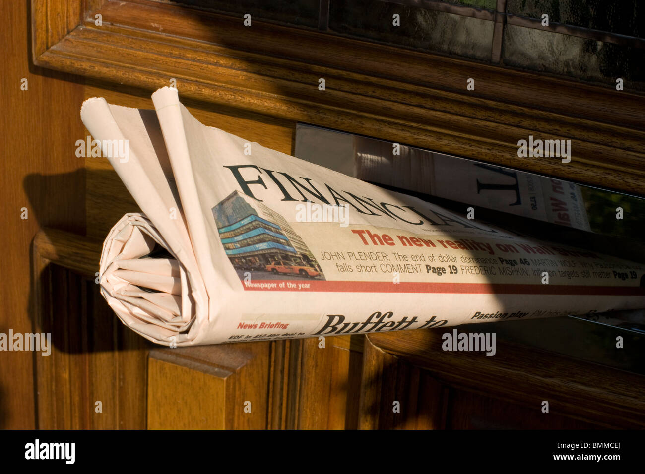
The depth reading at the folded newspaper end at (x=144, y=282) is 48.3 centimetres.
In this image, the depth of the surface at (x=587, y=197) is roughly 63.3 centimetres.
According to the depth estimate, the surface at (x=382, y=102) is 68.0 centimetres from the camera.
